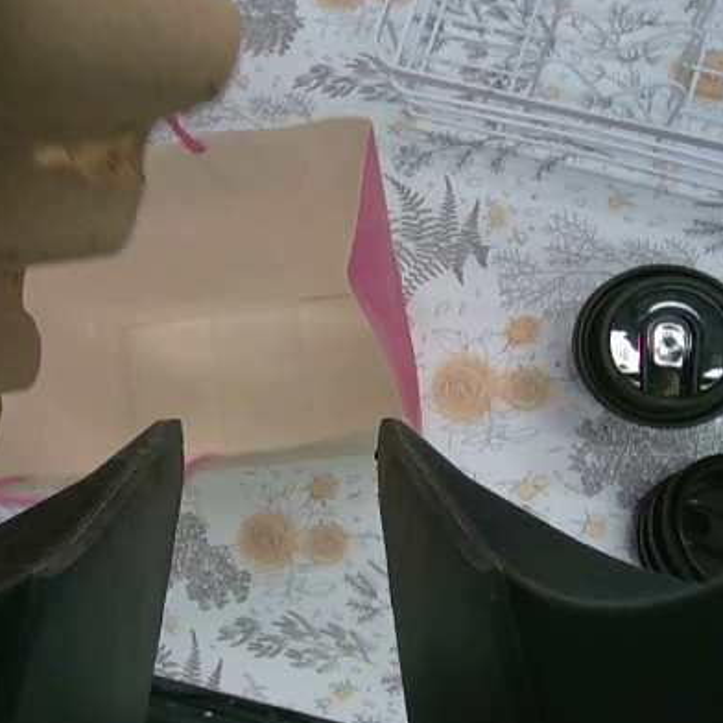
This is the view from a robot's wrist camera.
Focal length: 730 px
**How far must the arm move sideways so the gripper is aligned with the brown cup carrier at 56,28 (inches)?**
1.0 in left, approximately.

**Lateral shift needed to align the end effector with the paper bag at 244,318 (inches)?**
Looks like 1.1 in left.

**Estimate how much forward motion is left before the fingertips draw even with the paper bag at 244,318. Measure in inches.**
Approx. 10.1 in.

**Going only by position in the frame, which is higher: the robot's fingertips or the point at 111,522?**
The robot's fingertips are higher in the frame.

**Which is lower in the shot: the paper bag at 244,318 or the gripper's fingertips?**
In the shot, the gripper's fingertips appear lower than the paper bag at 244,318.

